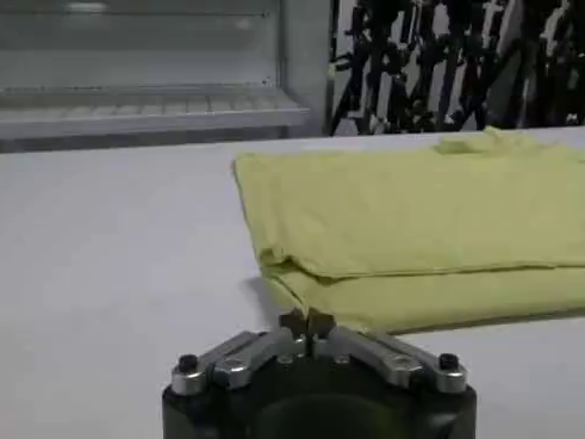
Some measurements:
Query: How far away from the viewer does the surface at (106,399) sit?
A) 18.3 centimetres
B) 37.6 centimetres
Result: A) 18.3 centimetres
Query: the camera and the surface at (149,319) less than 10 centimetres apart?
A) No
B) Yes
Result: A) No
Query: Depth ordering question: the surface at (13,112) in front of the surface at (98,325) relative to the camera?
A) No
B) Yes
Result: A) No
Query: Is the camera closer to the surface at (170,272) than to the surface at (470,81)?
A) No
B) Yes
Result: B) Yes
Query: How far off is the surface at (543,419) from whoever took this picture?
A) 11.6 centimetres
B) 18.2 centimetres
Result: B) 18.2 centimetres
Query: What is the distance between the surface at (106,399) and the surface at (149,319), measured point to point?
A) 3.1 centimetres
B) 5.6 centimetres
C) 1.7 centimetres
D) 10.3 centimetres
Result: B) 5.6 centimetres
